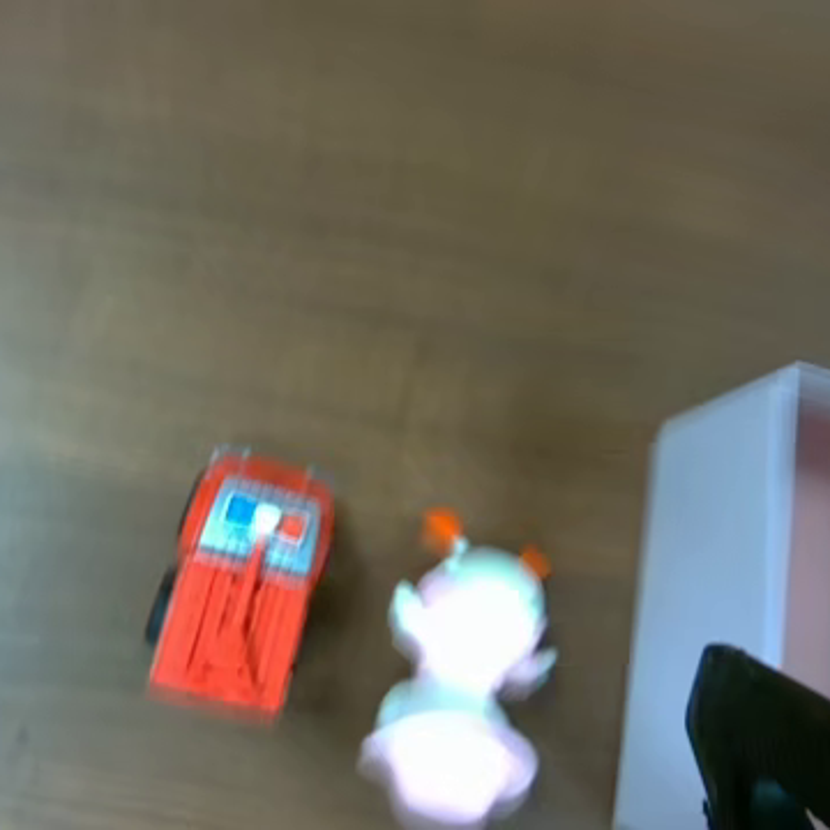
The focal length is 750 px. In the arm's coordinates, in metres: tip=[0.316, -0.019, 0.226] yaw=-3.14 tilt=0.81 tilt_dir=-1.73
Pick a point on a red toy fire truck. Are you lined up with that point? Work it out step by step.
Red toy fire truck: at (224, 630)
Spot straight below the gripper: (247, 680)
Gap right in the picture ≈ -0.009 m
Gap up in the picture ≈ 0.016 m
Picture right, in the arm's axes = (cos(yaw), sin(yaw)) = (cos(-3.14), sin(-3.14)) = (-1.000, -0.002)
Picture up, in the arm's axes = (-sin(yaw), cos(yaw)) = (0.002, -1.000)
Move = gap right × picture right + gap up × picture up = -0.009 × (-1.000, -0.002) + 0.016 × (0.002, -1.000) = (0.009, -0.016) m
New position = tip + move = (0.316, -0.019) + (0.009, -0.016) = (0.325, -0.035) m
Distance to move = √(0.009² + (-0.016)²) = 0.018 m
Lined up (within 0.02 m)? 0.018 < 0.02, so yes
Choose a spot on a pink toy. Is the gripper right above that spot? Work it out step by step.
Pink toy: at (455, 764)
Spot straight below the gripper: (247, 680)
Gap right in the picture ≈ 0.078 m
Gap up in the picture ≈ -0.028 m
Picture right, in the arm's axes = (cos(yaw), sin(yaw)) = (cos(-3.14), sin(-3.14)) = (-1.000, -0.002)
Picture up, in the arm's axes = (-sin(yaw), cos(yaw)) = (0.002, -1.000)
Move = gap right × picture right + gap up × picture up = 0.078 × (-1.000, -0.002) + (-0.028) × (0.002, -1.000) = (-0.078, 0.028) m
New position = tip + move = (0.316, -0.019) + (-0.078, 0.028) = (0.238, 0.009) m
Distance to move = √((-0.078)² + 0.028²) = 0.083 m
Lined up (within 0.02 m)? 0.083 ≥ 0.02, so no
